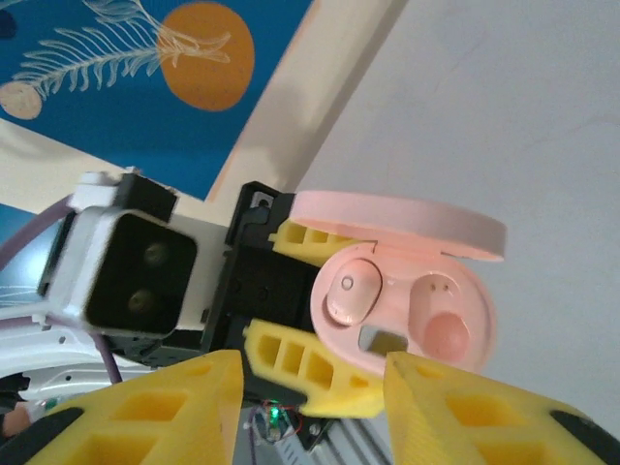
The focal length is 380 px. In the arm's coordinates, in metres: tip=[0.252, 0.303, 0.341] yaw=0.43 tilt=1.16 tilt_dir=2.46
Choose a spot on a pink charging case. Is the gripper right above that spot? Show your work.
Pink charging case: at (408, 310)
Going straight down, the gripper lands at: (616, 417)
Gap right in the image ~ 0.009 m (measured parallel to the ground, though from here the point appears left of the landing spot)
Gap up in the image ~ 0.019 m
Image right, in the arm's axes = (cos(yaw), sin(yaw)) = (cos(0.43), sin(0.43)) = (0.909, 0.417)
Image up, in the arm's axes = (-sin(yaw), cos(yaw)) = (-0.417, 0.909)
Move = gap right * image right + gap up * image up = 0.009 * (0.909, 0.417) + 0.019 * (-0.417, 0.909) = (0.000, 0.021) m
Goal = tip + move = (0.252, 0.303) + (0.000, 0.021) = (0.252, 0.324) m
Distance to move = sqrt(0.000**2 + 0.021**2) = 0.021 m
Lined up (within 0.02 m)? 0.021 >= 0.02, so no
